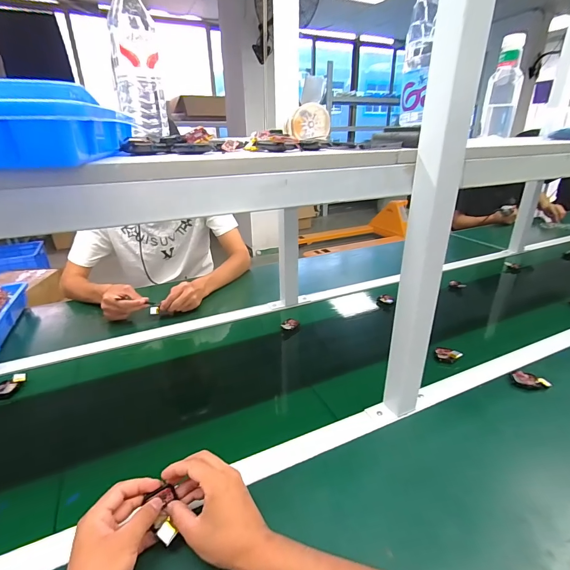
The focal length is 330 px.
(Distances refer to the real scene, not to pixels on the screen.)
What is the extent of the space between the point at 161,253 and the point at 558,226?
1.652m

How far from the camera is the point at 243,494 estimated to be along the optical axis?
14.60 inches

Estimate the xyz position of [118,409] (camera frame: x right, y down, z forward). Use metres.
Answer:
(-0.357, 0.266, 0.718)

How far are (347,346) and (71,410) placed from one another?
65.6 centimetres

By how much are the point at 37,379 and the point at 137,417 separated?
450 millimetres

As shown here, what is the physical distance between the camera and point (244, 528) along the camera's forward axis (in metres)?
0.344

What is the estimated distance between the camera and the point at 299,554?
0.328 m

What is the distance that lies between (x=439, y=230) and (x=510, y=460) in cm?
34.3

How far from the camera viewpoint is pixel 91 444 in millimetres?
674

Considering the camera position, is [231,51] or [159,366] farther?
[231,51]

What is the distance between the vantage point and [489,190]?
145.3cm

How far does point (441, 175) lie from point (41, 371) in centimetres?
77.6

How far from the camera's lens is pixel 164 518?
0.387 m

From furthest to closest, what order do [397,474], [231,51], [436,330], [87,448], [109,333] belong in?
[231,51] > [436,330] > [109,333] > [87,448] > [397,474]

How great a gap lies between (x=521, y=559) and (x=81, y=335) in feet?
2.948

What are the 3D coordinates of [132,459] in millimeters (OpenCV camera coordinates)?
(-238, 272, 523)

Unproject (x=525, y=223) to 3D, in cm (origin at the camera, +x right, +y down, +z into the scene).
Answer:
(83.1, -21.1, 115.8)

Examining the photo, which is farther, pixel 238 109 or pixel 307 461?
pixel 238 109

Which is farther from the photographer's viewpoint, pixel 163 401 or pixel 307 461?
pixel 163 401

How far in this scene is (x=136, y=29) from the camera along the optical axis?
456mm

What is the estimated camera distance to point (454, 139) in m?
0.389

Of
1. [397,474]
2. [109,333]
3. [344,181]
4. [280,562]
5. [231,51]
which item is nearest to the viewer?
[280,562]

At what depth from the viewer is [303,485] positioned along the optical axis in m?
0.454
